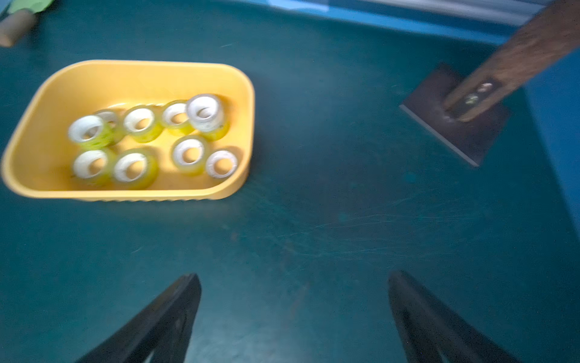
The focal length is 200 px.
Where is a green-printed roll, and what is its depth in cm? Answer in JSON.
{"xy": [192, 141], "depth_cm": 28.1}
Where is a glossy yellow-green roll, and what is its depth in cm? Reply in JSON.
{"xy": [140, 179], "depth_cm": 25.2}
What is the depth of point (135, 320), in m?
0.067
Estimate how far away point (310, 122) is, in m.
0.333
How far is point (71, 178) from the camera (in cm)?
25.0
